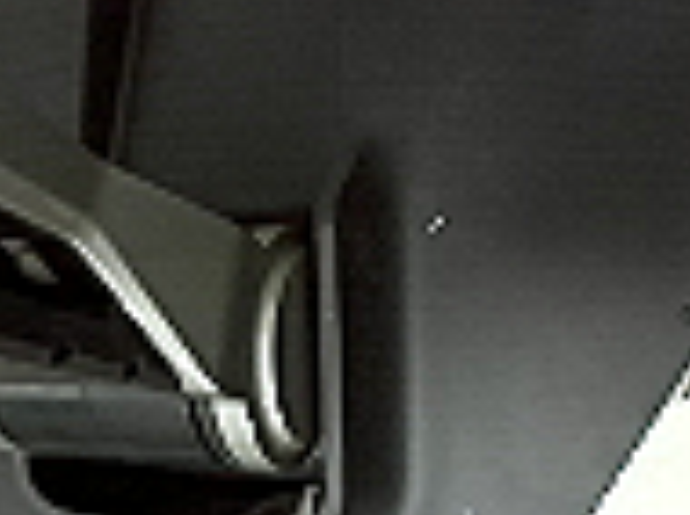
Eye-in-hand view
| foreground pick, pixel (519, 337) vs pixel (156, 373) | Pixel (156, 373) |
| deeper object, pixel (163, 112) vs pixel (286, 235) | Pixel (163, 112) |
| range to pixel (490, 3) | 350 mm |
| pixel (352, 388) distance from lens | 343 mm |
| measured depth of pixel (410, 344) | 347 mm |
